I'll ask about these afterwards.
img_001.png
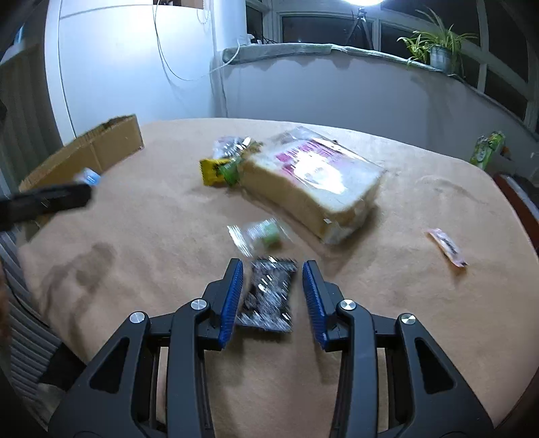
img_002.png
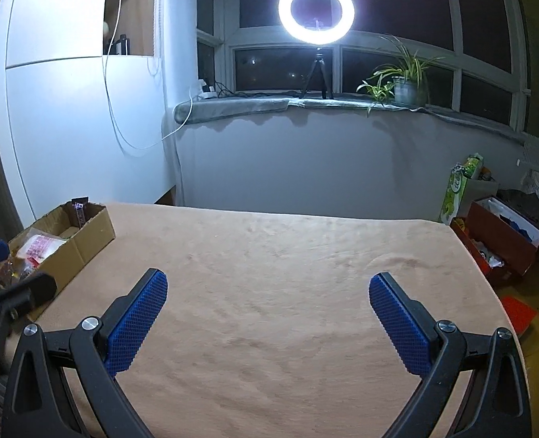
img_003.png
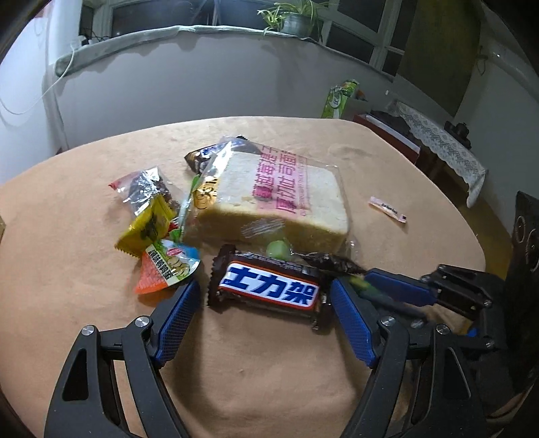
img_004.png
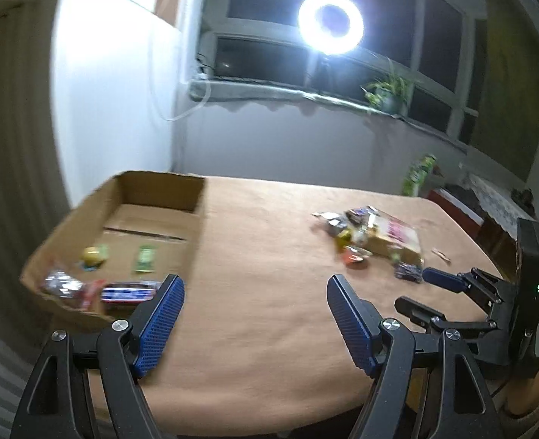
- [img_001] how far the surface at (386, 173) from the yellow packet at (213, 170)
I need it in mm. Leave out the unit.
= 203
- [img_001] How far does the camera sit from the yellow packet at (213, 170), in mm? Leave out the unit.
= 205
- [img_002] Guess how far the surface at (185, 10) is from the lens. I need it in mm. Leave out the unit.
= 741
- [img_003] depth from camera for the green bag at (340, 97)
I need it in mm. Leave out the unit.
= 745
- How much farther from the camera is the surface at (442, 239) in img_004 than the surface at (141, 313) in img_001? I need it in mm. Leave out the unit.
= 368
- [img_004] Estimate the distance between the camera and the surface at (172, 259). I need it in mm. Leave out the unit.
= 275
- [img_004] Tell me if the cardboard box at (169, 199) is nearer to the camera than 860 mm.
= yes
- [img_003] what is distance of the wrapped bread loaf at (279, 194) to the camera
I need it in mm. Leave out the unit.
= 139
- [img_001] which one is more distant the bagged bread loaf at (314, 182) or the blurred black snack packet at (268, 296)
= bagged bread loaf
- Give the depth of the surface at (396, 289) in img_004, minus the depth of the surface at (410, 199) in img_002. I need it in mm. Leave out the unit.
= -555
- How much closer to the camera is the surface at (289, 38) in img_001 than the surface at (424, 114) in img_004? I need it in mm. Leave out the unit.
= 529
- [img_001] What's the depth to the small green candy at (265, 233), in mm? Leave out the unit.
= 144
